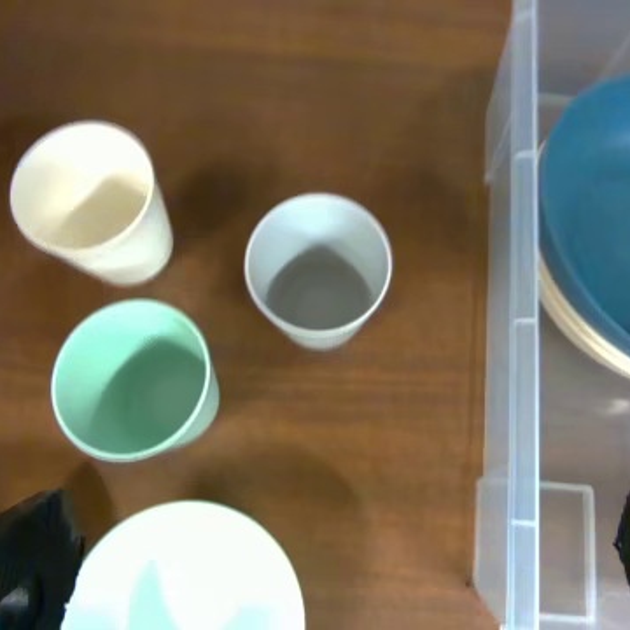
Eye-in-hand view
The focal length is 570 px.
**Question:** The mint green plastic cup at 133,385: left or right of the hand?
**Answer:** Confirmed: left.

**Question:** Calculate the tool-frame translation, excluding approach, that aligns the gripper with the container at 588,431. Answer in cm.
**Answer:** The in-plane displacement from the gripper axis to the container at 588,431 amounts to 14.9 centimetres right and 15.2 centimetres down.

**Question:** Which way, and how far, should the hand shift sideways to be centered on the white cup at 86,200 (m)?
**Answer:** Approximately 0.168 metres left.

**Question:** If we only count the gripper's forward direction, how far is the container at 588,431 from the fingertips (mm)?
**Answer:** 222 millimetres more.

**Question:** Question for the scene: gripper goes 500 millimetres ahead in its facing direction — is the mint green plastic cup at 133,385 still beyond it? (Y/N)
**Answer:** N

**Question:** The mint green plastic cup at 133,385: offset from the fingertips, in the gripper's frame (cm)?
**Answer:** Move 13.7 centimetres left, 12.0 centimetres down and 22.4 centimetres forward.

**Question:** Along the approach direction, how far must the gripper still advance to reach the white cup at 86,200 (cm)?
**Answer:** I'd say 27.7 centimetres.

